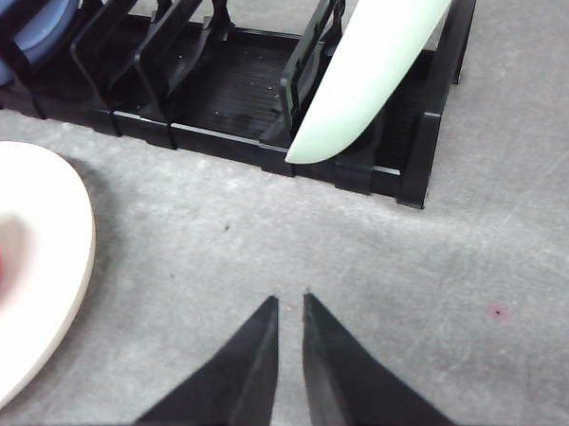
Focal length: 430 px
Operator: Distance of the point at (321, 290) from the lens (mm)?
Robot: 240 millimetres
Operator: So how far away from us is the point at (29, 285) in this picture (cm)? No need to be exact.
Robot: 26 centimetres
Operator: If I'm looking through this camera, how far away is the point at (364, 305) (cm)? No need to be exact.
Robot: 23 centimetres
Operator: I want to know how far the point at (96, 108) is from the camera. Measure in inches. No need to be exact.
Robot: 12 inches
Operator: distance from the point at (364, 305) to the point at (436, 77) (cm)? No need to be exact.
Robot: 12 centimetres
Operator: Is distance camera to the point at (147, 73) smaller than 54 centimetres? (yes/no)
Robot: yes
